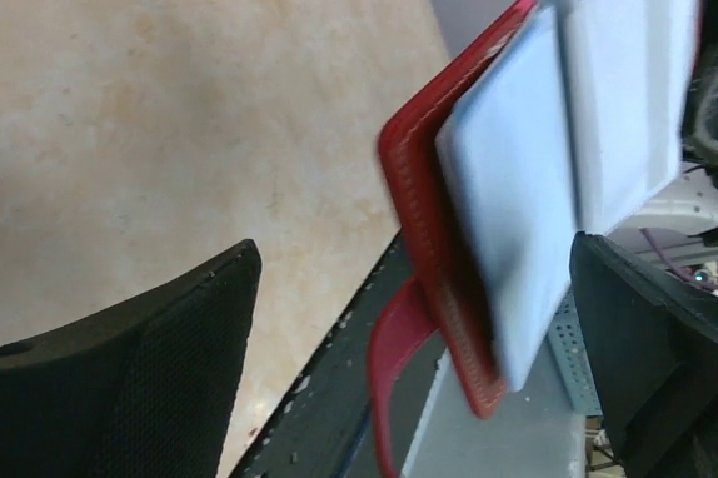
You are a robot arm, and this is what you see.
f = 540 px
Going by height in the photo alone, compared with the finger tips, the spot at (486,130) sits higher.
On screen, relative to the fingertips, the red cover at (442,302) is lower.
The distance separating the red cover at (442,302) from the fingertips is 2.1 centimeters.
